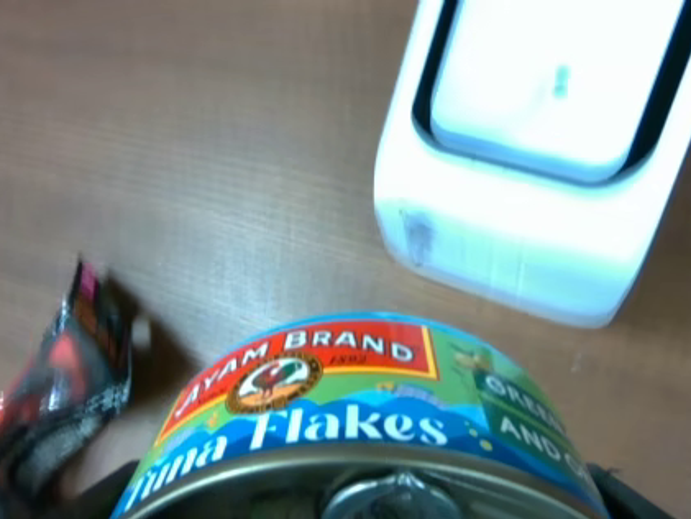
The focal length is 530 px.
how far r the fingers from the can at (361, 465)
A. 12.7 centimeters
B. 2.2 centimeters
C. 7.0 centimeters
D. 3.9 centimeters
D. 3.9 centimeters

